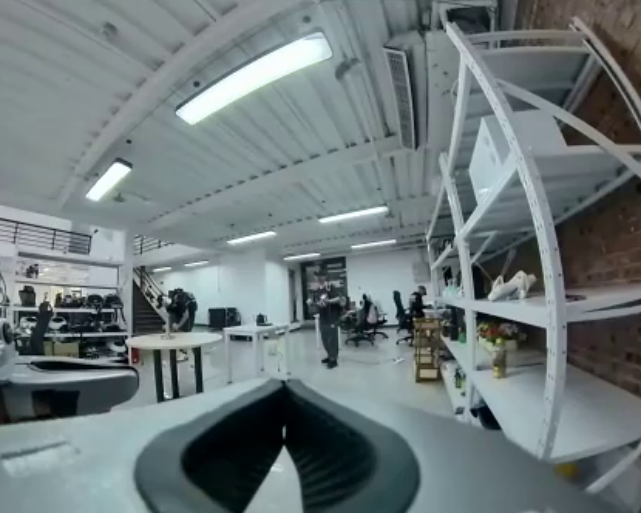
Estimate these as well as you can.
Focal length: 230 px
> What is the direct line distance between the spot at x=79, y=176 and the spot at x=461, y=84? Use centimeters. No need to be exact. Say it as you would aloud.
three hundred seventy-two centimetres
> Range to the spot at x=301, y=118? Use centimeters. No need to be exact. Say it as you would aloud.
two hundred seventeen centimetres
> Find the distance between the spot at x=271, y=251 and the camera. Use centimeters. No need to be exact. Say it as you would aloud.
five hundred thirty-three centimetres
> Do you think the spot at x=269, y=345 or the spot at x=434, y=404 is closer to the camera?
the spot at x=434, y=404
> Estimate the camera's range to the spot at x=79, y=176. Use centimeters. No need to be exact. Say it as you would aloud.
one hundred ninety-one centimetres
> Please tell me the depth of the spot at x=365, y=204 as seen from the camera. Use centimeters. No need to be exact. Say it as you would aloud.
four hundred fifty-six centimetres
